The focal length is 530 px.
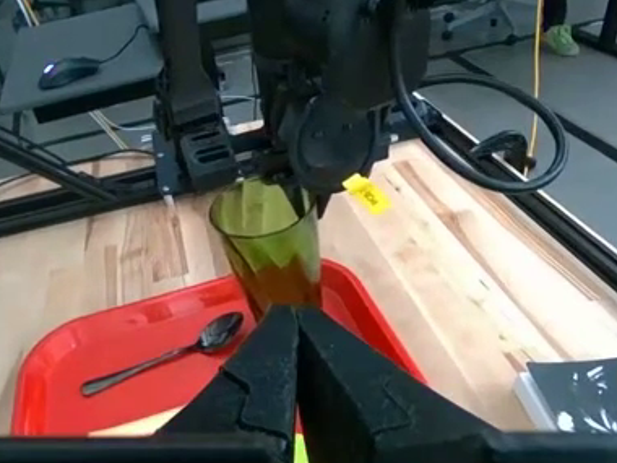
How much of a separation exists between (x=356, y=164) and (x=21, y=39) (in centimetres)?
141.0

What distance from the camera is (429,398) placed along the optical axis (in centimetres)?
6.9

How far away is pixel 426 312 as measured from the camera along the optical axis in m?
0.557

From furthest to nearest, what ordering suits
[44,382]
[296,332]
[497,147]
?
1. [497,147]
2. [44,382]
3. [296,332]

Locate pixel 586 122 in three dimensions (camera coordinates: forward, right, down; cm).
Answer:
(272.5, 134.5, -53.0)

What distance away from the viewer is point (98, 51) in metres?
1.197

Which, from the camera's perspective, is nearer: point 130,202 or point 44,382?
point 44,382

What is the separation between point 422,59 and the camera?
11.73 inches

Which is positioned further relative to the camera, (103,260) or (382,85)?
(103,260)

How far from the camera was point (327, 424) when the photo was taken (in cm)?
7.8

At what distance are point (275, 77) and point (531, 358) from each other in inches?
13.68

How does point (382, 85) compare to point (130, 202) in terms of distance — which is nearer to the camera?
point (382, 85)

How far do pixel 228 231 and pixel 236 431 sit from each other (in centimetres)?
38.3

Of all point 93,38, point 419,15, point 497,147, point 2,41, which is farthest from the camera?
point 2,41

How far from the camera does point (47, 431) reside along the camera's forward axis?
0.466 meters

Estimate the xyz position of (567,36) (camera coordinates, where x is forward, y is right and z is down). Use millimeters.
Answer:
(3499, 1611, -1224)

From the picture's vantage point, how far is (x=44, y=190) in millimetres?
807

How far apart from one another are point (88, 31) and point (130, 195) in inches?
31.87

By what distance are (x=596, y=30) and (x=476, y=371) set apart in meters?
3.843

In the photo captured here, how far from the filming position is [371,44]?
0.277 metres

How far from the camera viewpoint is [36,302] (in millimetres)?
621

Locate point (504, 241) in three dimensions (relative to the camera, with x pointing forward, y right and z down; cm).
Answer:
(63.9, 22.4, 1.2)

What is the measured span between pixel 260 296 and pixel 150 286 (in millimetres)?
221
